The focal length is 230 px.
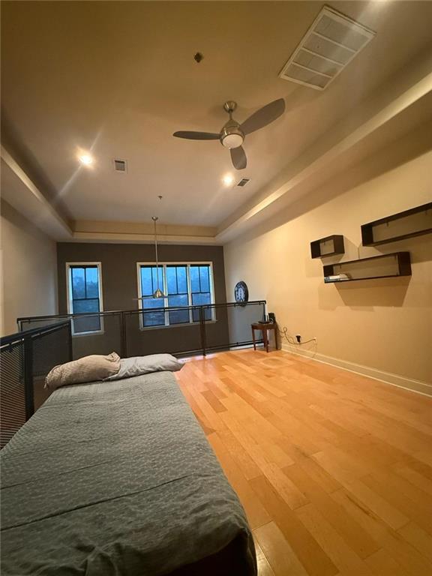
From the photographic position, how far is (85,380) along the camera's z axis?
1.88 meters

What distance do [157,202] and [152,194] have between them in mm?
376

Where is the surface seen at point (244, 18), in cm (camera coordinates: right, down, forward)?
(21, -197, 170)

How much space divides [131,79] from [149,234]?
13.4ft

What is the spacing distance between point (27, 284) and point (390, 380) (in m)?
5.55

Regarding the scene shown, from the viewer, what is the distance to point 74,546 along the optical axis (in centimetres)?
63

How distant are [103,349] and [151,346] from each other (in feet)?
3.85

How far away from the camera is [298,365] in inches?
145

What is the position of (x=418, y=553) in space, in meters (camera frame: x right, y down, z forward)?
(0.89, 1.17, 1.03)

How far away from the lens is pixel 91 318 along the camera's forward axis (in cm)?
590

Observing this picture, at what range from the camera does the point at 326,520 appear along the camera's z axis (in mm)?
1191

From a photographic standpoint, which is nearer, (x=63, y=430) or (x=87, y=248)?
(x=63, y=430)

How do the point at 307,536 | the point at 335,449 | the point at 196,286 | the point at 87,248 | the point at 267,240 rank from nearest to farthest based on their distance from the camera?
the point at 307,536
the point at 335,449
the point at 267,240
the point at 87,248
the point at 196,286

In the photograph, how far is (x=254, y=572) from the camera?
70cm

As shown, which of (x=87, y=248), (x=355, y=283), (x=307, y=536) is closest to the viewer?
(x=307, y=536)

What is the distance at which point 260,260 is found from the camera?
5.40 m

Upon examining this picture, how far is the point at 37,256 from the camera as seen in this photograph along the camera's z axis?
14.7ft

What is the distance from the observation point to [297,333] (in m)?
4.32

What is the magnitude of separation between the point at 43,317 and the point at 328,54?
4.98 meters

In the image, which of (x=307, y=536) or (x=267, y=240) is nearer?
(x=307, y=536)

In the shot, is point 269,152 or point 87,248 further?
point 87,248

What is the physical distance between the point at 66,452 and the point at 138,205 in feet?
15.2

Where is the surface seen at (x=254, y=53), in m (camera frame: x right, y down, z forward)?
(0.32, -1.95, 1.94)
